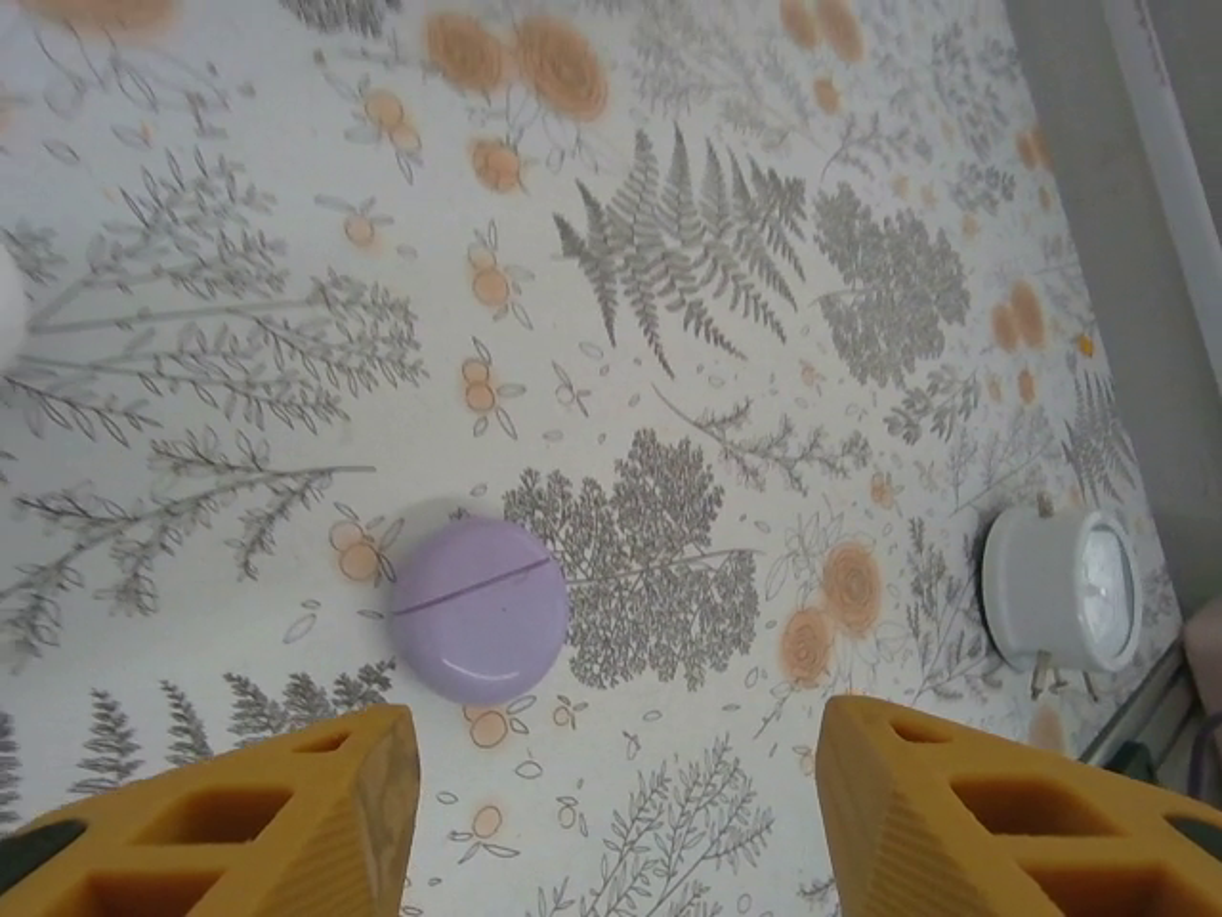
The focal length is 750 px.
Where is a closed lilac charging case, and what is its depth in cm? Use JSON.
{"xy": [478, 608], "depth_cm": 19.3}
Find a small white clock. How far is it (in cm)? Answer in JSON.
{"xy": [1060, 589], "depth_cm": 35.3}
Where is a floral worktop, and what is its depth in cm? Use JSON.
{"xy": [764, 287], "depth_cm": 32.4}
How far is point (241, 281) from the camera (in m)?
0.193
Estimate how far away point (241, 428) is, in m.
0.186
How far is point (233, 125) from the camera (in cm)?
19.9
